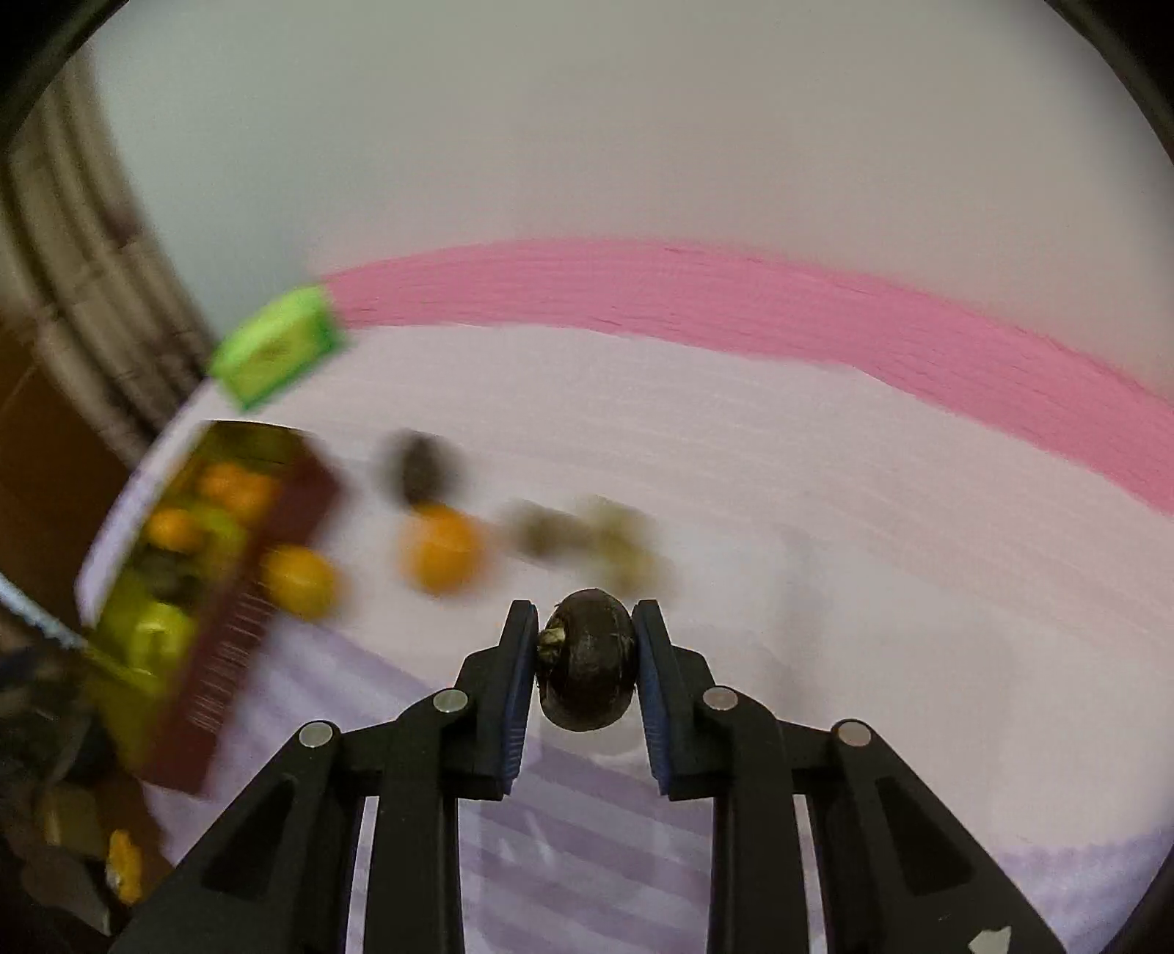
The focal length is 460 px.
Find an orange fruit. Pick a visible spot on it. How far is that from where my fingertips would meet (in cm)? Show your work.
Where the fingertips would meet: at (587, 623), depth: about 12.9 cm
Orange fruit: at (442, 541), depth: about 18.3 cm
Forward = object depth - fingertip depth = 18.3 - 12.9 = 5.4 cm
Right of the fingertips: about -6.0 cm
Down from the fingertips: about -1.8 cm
Distance = sqrt(forward^2 + right^2 + down^2) = sqrt(5.4^2 + (-6.0)^2 + (-1.8)^2) = 8.3 cm
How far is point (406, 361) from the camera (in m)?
0.330
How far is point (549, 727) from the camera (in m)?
0.159
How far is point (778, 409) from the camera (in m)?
0.233
